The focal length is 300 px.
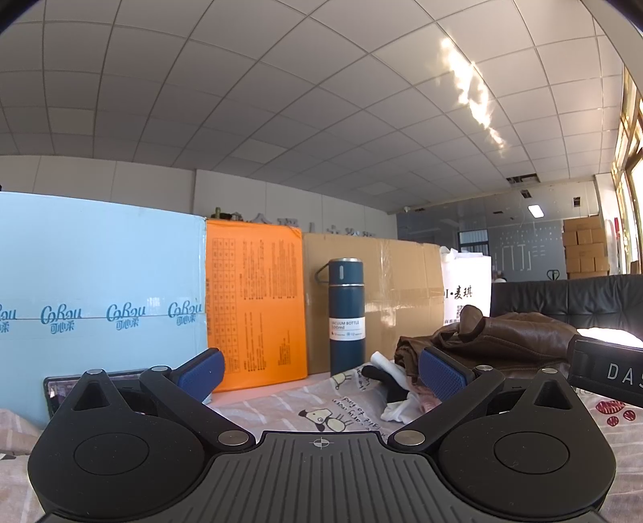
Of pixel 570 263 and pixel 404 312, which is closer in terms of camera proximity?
pixel 404 312

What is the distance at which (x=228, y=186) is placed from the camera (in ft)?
13.586

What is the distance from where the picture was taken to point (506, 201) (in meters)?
4.854

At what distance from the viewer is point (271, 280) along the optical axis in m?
0.515

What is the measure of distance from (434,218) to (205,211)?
447.6 centimetres

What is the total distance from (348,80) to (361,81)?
11.4 centimetres

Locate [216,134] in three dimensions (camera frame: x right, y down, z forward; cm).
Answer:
(-118.9, -158.6, 295.2)

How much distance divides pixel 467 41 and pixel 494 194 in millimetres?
4002

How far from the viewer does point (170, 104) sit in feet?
7.320

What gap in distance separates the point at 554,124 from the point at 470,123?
3.440 ft

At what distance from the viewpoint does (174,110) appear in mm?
2334

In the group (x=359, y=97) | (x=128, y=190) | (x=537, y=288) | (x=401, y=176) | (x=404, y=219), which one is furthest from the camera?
(x=404, y=219)

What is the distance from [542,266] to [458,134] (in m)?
3.328

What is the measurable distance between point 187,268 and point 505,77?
2805mm

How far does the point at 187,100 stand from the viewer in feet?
7.335

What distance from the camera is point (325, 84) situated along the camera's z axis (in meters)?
2.206

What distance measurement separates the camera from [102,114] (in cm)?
206.4

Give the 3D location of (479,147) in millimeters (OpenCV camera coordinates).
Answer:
(1990, -1637, 3181)

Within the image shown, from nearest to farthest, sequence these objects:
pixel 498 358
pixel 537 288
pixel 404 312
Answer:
pixel 498 358 < pixel 404 312 < pixel 537 288

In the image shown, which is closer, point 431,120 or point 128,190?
point 431,120

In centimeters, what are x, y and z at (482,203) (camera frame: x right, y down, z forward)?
(318.6, -143.8, 523.5)

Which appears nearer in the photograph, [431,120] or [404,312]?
[404,312]

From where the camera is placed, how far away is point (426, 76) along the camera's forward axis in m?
2.000
